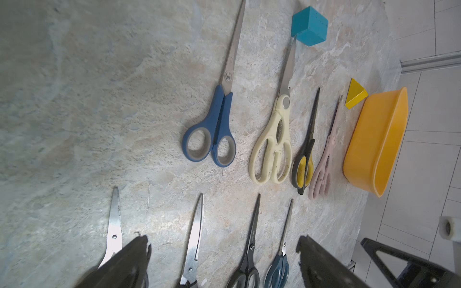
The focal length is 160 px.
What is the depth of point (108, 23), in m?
0.115
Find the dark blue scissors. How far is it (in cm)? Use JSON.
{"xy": [213, 126], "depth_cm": 16.7}
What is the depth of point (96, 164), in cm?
12.3
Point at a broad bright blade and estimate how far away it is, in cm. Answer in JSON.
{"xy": [288, 70], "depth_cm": 22.3}
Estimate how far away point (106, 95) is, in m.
0.120
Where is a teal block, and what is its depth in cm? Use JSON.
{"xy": [309, 24], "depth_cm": 20.5}
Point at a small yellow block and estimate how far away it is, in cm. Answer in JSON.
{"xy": [357, 93], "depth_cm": 34.6}
